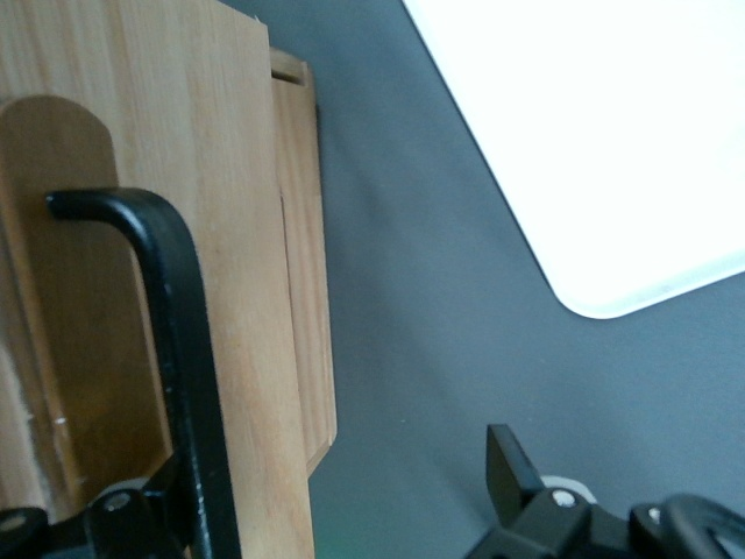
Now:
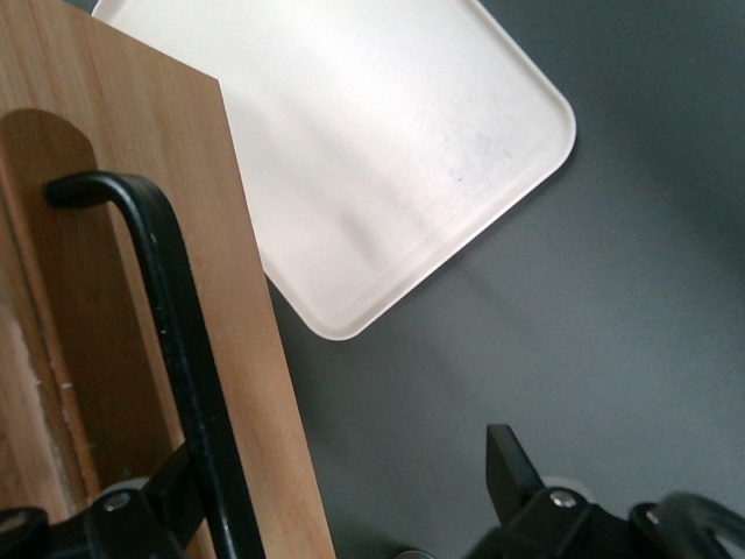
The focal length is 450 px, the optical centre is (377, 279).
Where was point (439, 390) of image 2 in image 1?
[691, 395]
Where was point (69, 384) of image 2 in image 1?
moved
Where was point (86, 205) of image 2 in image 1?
moved
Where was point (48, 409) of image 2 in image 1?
moved
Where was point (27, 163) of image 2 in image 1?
moved
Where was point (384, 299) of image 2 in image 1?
[665, 283]
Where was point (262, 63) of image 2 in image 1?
out of view
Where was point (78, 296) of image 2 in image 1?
moved
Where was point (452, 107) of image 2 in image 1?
out of view
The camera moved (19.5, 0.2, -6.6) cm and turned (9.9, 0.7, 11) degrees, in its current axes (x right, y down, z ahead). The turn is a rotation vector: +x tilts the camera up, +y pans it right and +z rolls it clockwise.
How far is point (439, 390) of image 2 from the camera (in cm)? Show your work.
Match in image 1: (691, 395)
Lens distortion: small
Without the rotation = (691, 395) rotated by (-9.9, -0.7, -11) degrees = (723, 415)
Parallax in x = 723 - 439 = 284 px
Pixels from centre = 723 - 377 = 346 px
Depth = (focal length × move right - pixels from centre × move ahead) / parallax = (450 × 19.5 - 346 × (-6.6)) / 284 = (8775 - (-2283.6)) / 284 = 11058.6 / 284 = 38.9 cm
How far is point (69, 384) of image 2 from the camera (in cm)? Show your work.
Match in image 1: it moved, so can't triangulate
Depth by eye ≈ 12.0 cm
